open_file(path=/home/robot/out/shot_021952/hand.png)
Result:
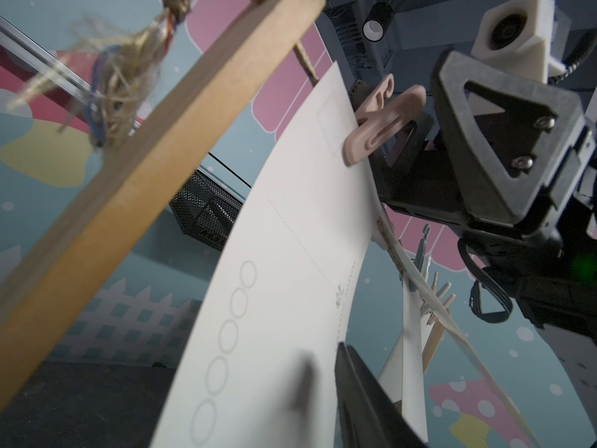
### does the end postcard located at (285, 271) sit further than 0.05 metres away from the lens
yes

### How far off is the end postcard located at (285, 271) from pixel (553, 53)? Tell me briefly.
About 0.221 metres, straight-line.

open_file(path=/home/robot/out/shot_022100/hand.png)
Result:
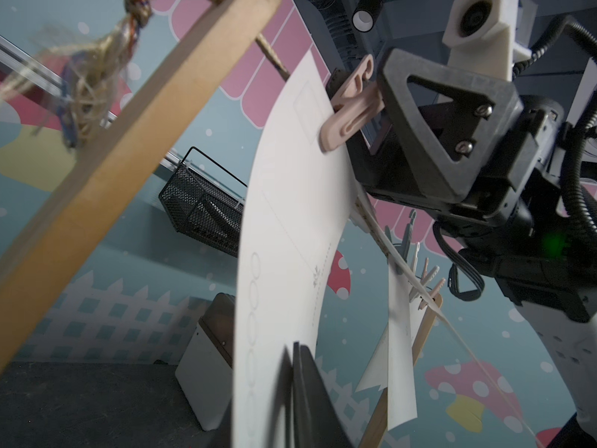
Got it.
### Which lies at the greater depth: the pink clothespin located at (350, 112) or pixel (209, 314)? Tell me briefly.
The more distant is pixel (209, 314).

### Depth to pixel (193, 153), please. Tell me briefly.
About 0.557 metres.

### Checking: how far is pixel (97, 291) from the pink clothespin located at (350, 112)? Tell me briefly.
My estimate is 0.605 metres.

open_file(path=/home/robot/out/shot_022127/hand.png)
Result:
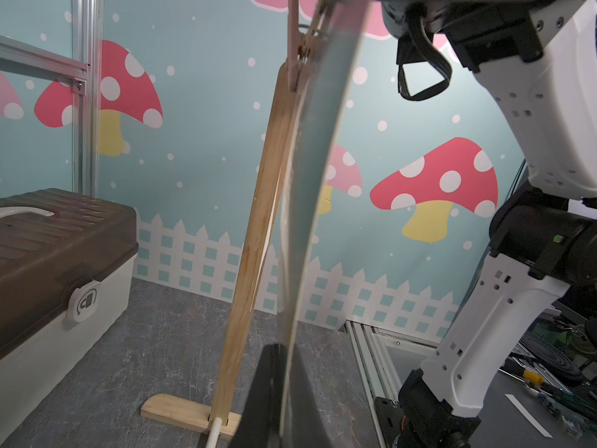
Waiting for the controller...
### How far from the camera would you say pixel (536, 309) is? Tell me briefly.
I'd say 0.311 metres.

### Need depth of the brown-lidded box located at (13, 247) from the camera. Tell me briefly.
Around 0.264 metres.

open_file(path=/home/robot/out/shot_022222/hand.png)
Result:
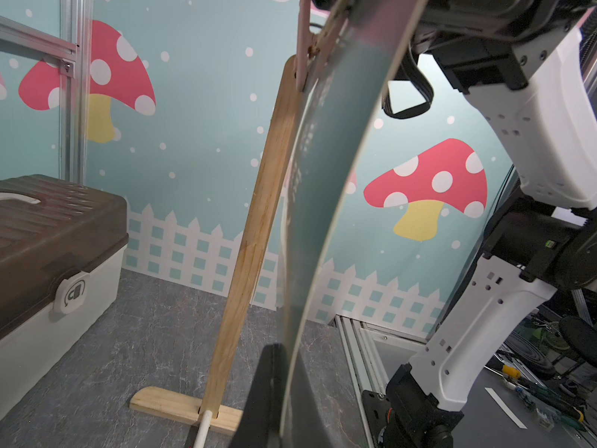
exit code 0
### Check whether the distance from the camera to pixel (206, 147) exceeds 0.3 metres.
yes

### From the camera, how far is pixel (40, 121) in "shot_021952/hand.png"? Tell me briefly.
Approximately 0.348 metres.

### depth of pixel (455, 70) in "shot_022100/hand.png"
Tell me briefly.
Roughly 0.122 metres.

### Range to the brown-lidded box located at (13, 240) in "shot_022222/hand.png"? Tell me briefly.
Looks like 0.252 metres.

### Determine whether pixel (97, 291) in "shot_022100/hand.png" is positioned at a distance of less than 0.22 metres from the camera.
no

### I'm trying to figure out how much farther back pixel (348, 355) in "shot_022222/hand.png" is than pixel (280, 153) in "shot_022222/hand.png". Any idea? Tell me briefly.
About 0.363 metres.

